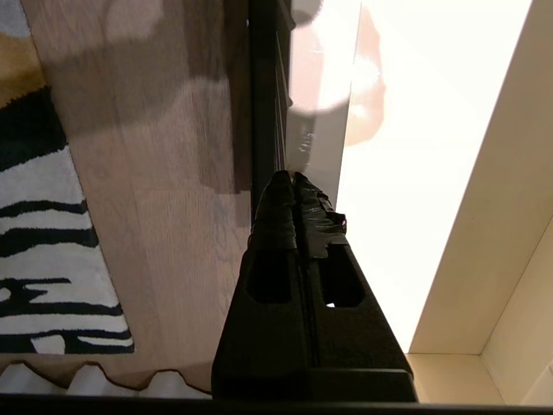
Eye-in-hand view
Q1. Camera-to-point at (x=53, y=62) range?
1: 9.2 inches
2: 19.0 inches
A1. 2

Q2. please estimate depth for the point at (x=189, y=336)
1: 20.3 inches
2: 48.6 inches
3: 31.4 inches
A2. 3

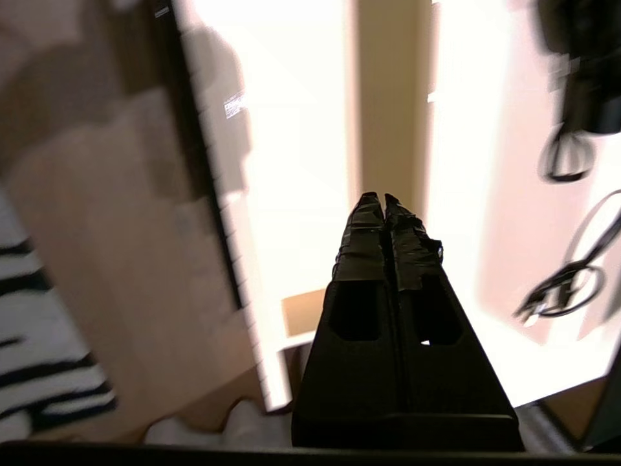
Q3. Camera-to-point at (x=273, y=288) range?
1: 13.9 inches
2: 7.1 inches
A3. 1

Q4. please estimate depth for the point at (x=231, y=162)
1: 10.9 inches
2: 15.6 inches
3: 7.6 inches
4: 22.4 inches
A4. 1

